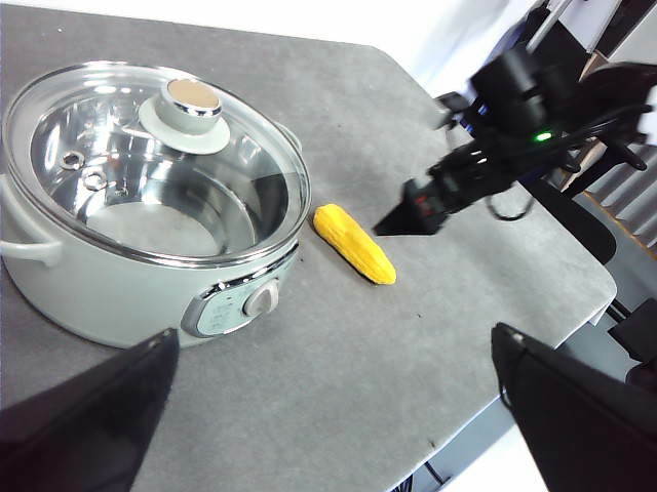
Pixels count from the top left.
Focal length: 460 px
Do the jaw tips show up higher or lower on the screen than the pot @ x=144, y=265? lower
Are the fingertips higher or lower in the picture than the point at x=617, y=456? higher
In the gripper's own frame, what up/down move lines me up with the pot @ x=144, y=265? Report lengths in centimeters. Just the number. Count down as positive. 4.9
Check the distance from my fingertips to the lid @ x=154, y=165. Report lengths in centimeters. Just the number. 39.9
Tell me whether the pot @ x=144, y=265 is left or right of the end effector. left
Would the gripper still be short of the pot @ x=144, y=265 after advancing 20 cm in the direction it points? no
